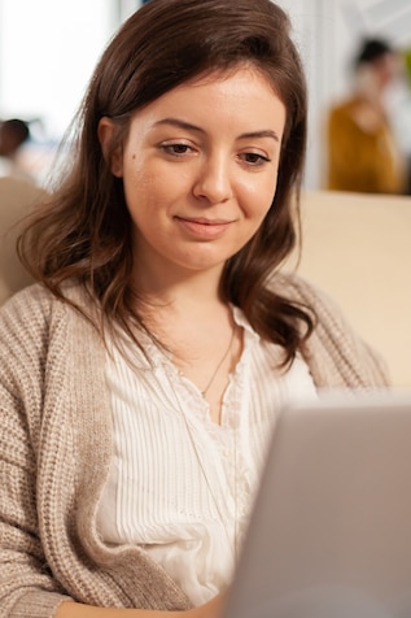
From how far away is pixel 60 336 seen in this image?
126cm

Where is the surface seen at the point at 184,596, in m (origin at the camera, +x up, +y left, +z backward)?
(-0.28, 0.02, -1.21)

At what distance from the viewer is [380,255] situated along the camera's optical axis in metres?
1.69

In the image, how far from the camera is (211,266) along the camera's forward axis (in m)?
1.42

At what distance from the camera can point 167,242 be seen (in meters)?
1.33

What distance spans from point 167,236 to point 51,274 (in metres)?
0.14

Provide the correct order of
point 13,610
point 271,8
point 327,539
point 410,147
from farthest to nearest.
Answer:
point 410,147, point 271,8, point 13,610, point 327,539

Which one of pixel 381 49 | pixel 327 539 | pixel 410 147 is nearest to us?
pixel 327 539

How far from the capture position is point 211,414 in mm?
1341

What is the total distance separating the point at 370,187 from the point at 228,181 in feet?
13.4

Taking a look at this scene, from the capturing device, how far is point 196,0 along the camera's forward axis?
1.31m

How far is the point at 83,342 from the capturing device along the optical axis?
1284 mm

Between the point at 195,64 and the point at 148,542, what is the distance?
0.48 meters

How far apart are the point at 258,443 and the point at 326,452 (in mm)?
634

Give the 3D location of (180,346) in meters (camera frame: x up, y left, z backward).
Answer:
(-0.04, 0.03, -1.40)

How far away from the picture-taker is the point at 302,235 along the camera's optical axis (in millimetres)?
1625

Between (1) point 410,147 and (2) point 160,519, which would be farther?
(1) point 410,147

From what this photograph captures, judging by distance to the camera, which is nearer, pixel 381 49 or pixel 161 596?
pixel 161 596

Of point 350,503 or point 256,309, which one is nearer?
point 350,503

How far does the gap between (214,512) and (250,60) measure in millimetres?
474

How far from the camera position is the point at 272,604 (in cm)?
74

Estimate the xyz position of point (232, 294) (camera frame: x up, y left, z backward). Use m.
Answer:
(0.02, -0.03, -1.50)

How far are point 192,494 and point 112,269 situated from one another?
281 mm
